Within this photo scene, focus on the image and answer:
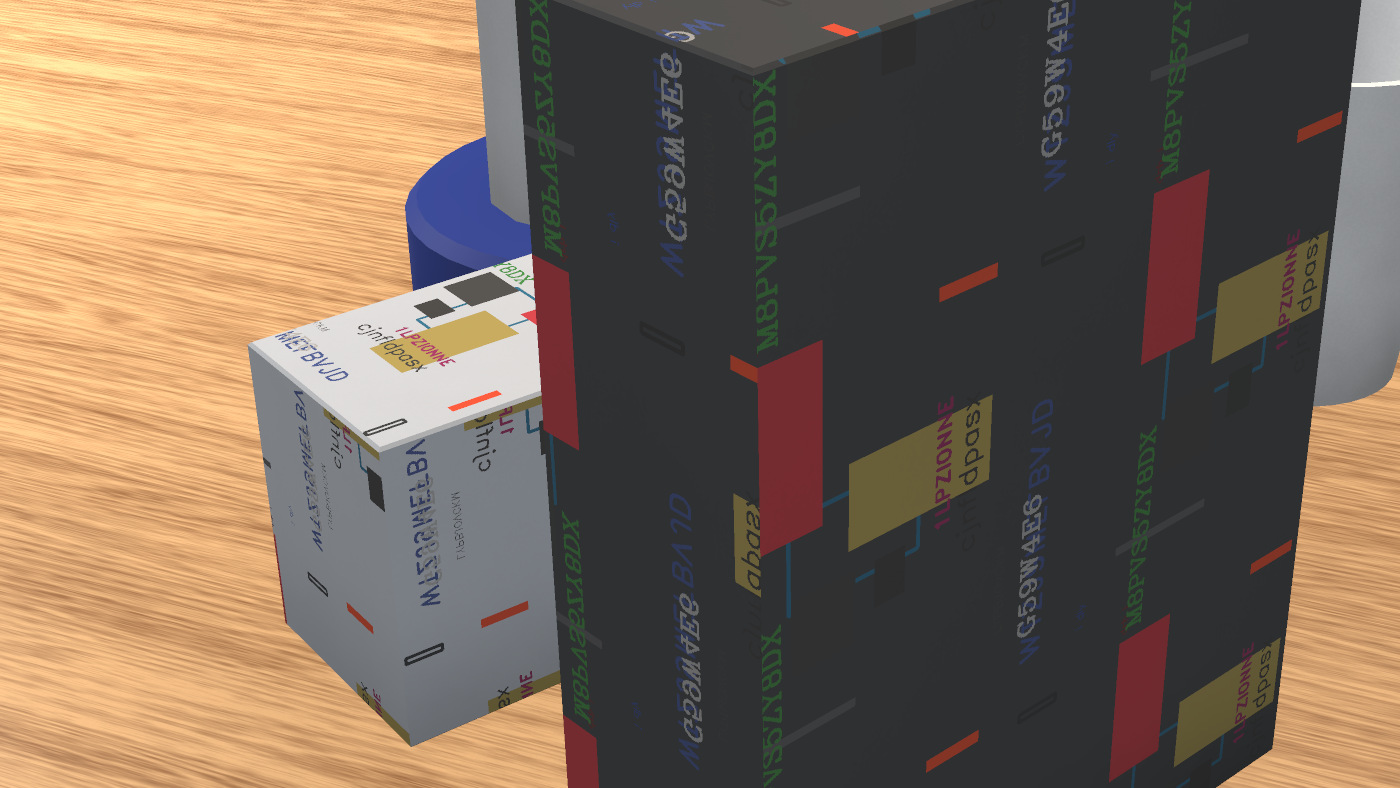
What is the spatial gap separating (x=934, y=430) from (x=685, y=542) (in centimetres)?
4.7

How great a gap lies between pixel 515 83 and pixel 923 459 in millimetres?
322

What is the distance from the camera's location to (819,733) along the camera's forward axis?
1.322ft

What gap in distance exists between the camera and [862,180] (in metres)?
0.36

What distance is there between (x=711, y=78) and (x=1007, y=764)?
0.17 meters

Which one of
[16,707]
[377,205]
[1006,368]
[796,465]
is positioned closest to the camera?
[796,465]

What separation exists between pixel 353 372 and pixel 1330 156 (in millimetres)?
222

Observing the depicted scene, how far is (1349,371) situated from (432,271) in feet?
0.91

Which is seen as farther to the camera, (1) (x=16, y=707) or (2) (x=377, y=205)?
(2) (x=377, y=205)

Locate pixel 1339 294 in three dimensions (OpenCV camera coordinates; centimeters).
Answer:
(18.0, -2.8, 64.0)

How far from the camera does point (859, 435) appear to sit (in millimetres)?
381

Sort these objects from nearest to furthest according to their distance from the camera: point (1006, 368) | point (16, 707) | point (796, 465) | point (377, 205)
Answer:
point (796, 465)
point (1006, 368)
point (16, 707)
point (377, 205)

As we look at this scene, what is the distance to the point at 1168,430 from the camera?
0.44 meters

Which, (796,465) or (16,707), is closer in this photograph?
(796,465)

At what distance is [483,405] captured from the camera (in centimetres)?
50.8

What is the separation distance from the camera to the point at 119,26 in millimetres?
982

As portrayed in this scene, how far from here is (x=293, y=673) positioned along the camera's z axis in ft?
1.83

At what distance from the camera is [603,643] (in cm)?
42.3

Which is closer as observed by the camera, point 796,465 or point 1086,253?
point 796,465

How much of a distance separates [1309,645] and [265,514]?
279 millimetres

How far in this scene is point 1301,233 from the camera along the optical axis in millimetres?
451

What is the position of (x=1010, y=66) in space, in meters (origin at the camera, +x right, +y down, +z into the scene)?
(0.051, -0.054, 0.373)

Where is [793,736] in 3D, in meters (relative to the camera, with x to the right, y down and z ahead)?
(0.016, 0.060, 0.398)
